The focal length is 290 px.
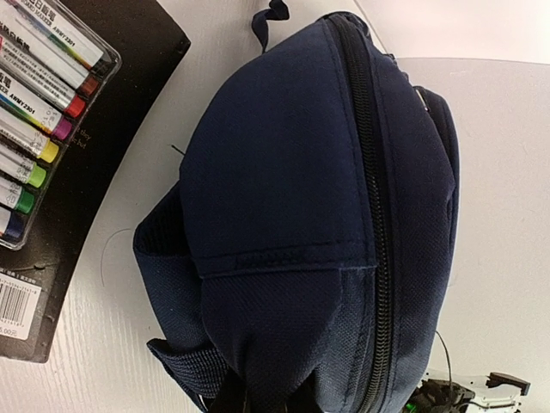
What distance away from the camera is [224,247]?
98 millimetres

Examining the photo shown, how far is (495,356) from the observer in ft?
1.811

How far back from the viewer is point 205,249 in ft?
0.330

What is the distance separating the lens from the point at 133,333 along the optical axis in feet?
0.587

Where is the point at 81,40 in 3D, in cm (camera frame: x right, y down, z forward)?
(-8.7, -7.5, 10.3)

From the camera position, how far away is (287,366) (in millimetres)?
71

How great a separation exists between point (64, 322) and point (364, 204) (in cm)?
17.6

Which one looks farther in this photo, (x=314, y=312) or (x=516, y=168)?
(x=516, y=168)

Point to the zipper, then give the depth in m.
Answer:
(375, 215), 0.091 m

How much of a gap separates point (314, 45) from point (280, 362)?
0.123m

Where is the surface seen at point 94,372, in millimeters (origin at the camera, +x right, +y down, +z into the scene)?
(-118, 117, 153)

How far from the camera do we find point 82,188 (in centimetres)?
13.0

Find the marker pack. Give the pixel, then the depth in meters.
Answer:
(34, 112), 0.093 meters

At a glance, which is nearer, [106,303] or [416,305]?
[416,305]

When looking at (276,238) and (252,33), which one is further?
(252,33)

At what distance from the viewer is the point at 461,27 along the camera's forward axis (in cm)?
48.8

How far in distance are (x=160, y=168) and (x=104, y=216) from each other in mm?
51

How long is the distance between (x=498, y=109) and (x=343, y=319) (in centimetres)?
81.1

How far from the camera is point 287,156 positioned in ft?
0.329
